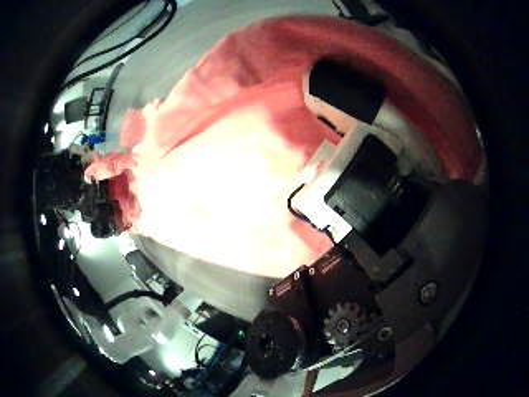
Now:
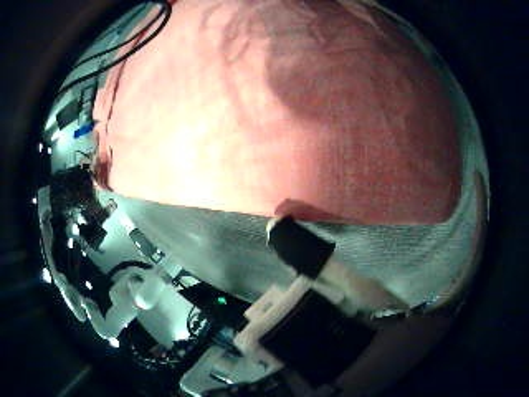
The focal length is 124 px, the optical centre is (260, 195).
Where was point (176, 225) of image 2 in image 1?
[256, 283]
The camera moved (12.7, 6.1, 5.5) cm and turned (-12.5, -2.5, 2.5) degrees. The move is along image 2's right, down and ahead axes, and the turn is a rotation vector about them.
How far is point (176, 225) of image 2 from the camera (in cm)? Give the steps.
In image 1: (256, 283)
Lens distortion: too large to triangulate
Depth ≈ 15.2 cm
